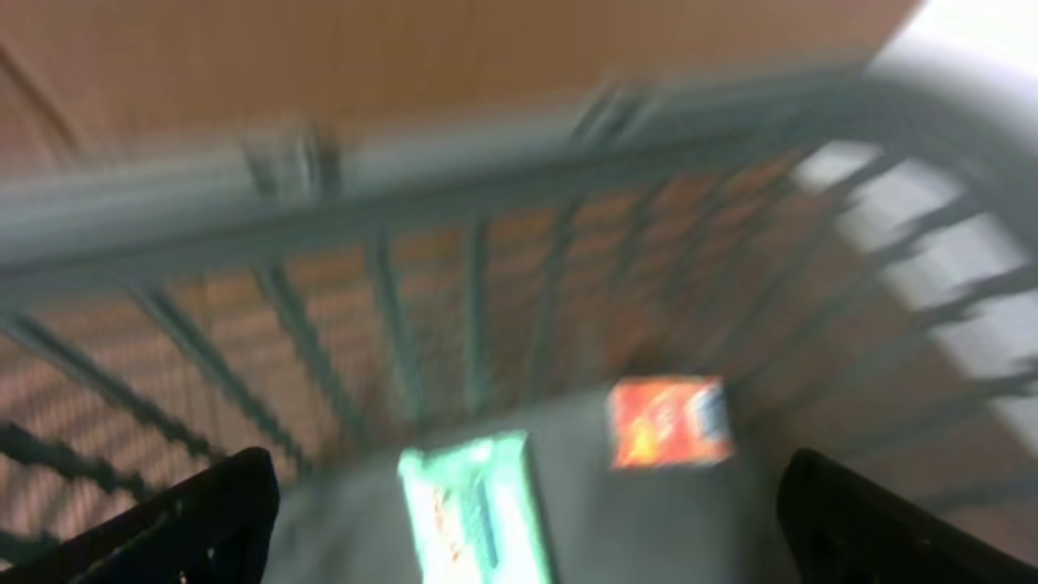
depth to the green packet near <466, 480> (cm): 33.1
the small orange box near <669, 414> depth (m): 0.367
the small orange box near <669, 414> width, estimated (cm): 6.0
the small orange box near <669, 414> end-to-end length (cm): 8.4
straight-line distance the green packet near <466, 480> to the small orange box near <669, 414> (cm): 14.6
